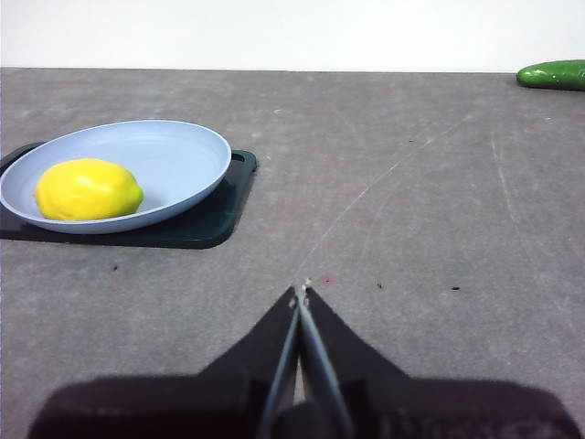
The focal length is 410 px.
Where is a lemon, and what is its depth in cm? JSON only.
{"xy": [78, 189], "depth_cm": 30.0}
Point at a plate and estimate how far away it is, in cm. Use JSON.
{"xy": [177, 160], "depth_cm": 42.5}
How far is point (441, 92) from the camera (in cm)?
62.8
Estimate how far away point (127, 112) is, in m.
0.57
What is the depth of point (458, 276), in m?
0.30
